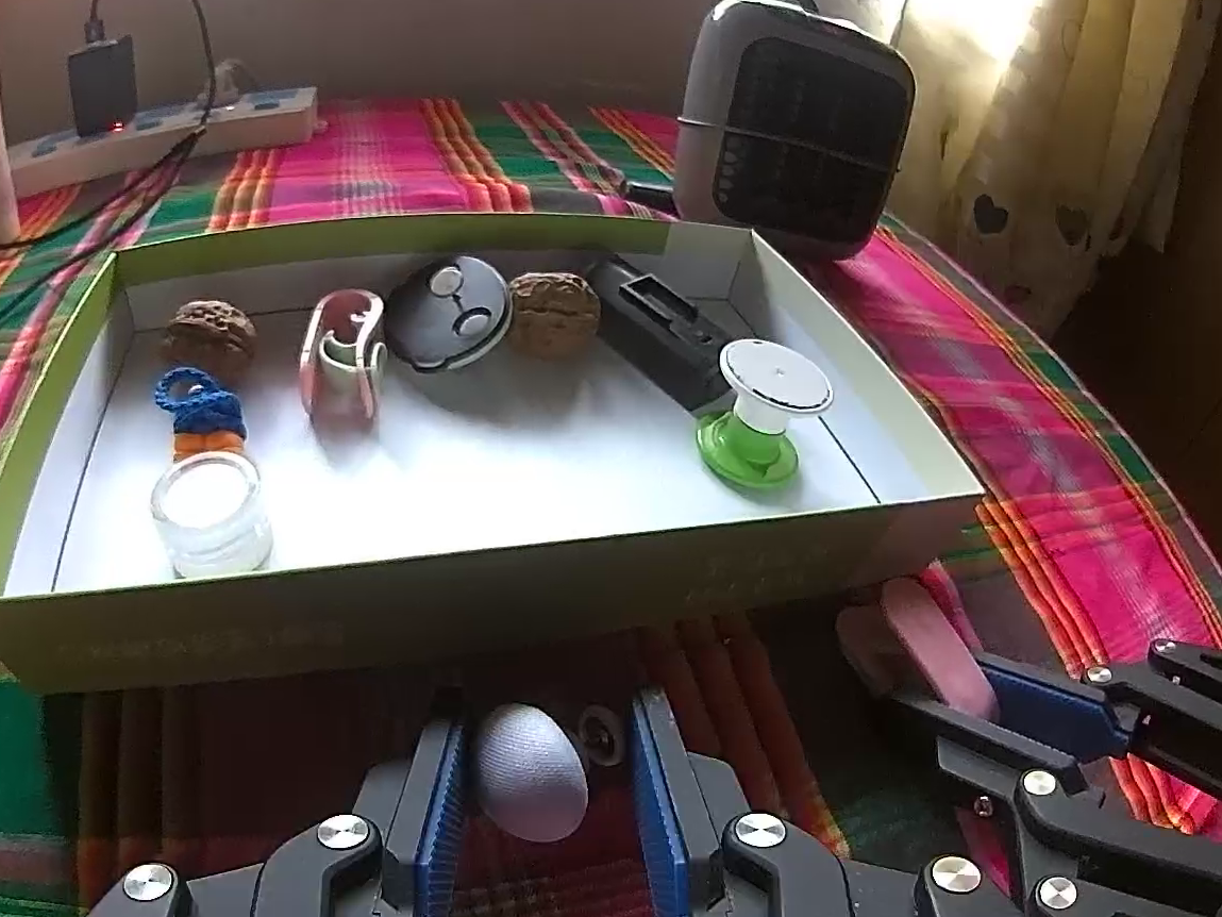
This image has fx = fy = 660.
<question>On screen, must the green-rimmed white box near column 515, row 500 move down or up to reach the white ball?</question>
<answer>Down</answer>
<question>Looking at the white ball, would the green-rimmed white box near column 515, row 500 have to come closer to the camera or go farther from it to end up there?</question>
<answer>Closer</answer>
<question>is the white ball narrow enough for a gripper opening of 0.043 metres?</question>
<answer>Yes</answer>
